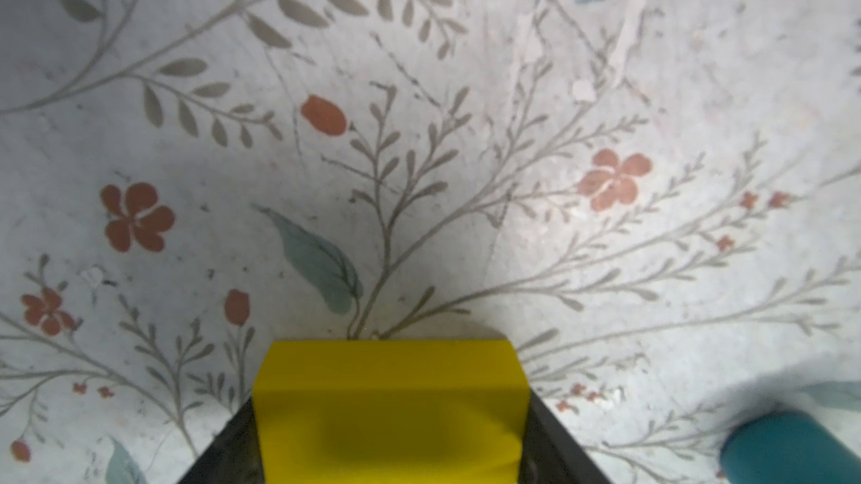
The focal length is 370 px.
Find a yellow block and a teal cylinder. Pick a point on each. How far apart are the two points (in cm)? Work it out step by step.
Yellow block: pixel (371, 415), depth ≈ 8.0 cm
Teal cylinder: pixel (796, 475), depth ≈ 9.1 cm
Difference across the image ≈ 10.7 cm
Depth difference = 9.1 − 8.0 = 1.1 cm
Total distance = √(difference across the image² + depth difference²) = √(10.7² + 1.1²) = 10.8 cm
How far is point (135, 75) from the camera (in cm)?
7.1
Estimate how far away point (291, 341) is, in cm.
9.2
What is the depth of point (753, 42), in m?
0.070
